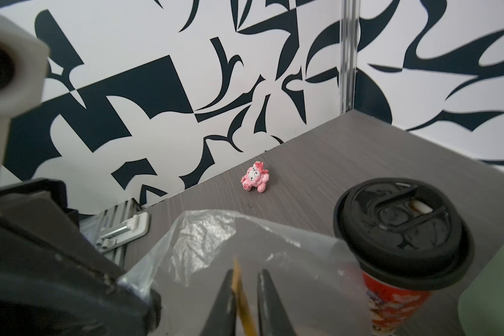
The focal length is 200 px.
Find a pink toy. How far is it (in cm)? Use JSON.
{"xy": [256, 176], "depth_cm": 45.2}
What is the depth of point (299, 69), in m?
0.57
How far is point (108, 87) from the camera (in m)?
0.44
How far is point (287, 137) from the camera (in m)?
0.67
